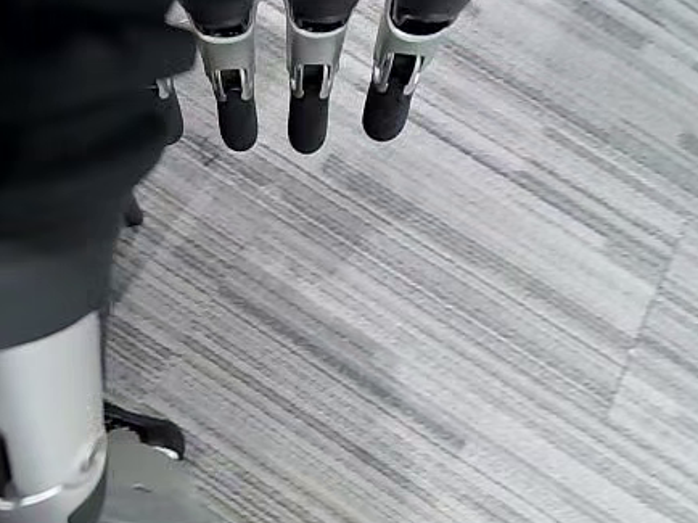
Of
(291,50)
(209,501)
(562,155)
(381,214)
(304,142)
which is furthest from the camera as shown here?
(562,155)

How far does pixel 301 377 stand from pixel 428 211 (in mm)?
261

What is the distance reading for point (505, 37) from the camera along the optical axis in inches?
29.51

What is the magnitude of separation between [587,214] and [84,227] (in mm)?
724

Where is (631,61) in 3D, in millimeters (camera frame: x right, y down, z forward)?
(386, -277, 780)

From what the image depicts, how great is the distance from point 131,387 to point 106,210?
53.1 cm

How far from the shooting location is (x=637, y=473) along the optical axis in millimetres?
628

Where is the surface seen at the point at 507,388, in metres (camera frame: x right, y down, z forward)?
(0.178, 0.147, 0.621)

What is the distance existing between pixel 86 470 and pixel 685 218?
0.802m

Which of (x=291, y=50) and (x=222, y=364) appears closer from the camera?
(x=291, y=50)

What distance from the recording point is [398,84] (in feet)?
0.529

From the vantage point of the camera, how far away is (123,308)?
0.550m

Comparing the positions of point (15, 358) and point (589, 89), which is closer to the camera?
point (15, 358)

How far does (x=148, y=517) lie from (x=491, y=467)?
45.5 centimetres

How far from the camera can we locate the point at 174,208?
23.28 inches

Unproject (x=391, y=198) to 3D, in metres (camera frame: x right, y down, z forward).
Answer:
(0.051, -0.079, 0.654)

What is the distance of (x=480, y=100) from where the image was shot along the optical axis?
2.349 feet

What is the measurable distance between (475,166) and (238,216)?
12.29 inches

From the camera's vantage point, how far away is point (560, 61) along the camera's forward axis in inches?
29.80

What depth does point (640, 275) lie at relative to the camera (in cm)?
69.4

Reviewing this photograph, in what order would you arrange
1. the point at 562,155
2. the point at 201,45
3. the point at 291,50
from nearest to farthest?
the point at 201,45
the point at 291,50
the point at 562,155

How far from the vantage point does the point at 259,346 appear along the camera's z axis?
1.878 feet

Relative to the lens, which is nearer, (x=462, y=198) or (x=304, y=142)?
(x=304, y=142)
